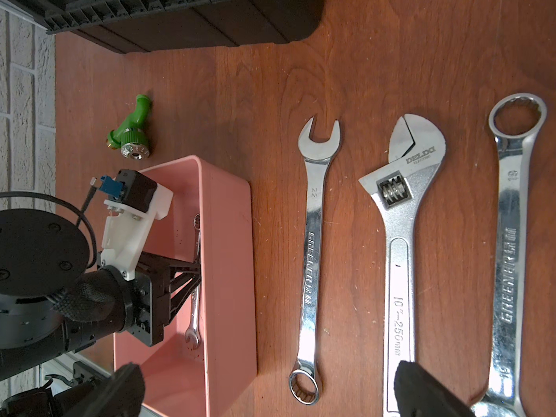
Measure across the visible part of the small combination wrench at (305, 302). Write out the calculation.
True span ≈ 23.6 cm
Edge pixels: (298, 400), (319, 143)
Apparent span = √((319 − 298)² + (400 − 143)²) = 258 px
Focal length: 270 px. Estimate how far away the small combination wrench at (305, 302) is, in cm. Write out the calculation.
Depth = focal length × true span / apparent span = 270 × 23.6 / 258 = 24.7 cm
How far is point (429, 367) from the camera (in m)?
0.21
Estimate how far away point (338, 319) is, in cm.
24.6
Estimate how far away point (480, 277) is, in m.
0.19
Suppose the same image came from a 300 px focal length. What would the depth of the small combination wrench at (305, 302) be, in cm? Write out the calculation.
Depth = focal length × true span / apparent span = 300 × 23.6 / 258 = 27.4 cm
